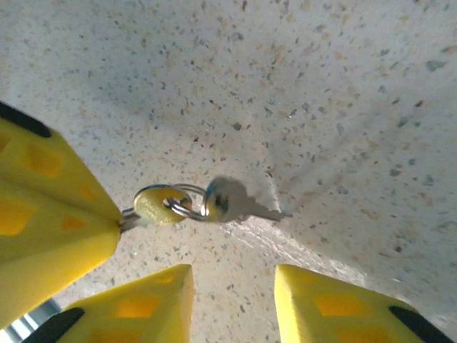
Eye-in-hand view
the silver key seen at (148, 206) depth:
8.1 cm
